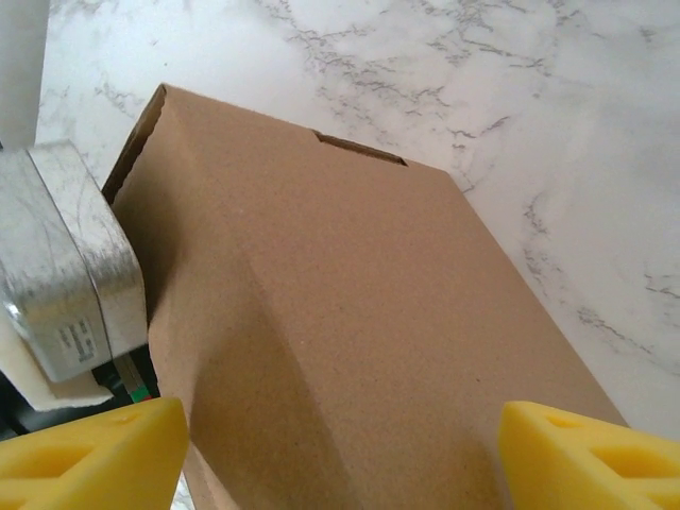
### Check whether the camera can see a small label.
Yes

### Find the marble table. Give the pixel, then the depth in cm. Write n/a for anything that's not in the picture.
(553, 96), 19.1 cm

### depth of the box at (352, 319)
Write n/a for anything that's not in the picture.
Roughly 9.6 cm

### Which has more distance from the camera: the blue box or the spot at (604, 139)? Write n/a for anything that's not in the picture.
n/a

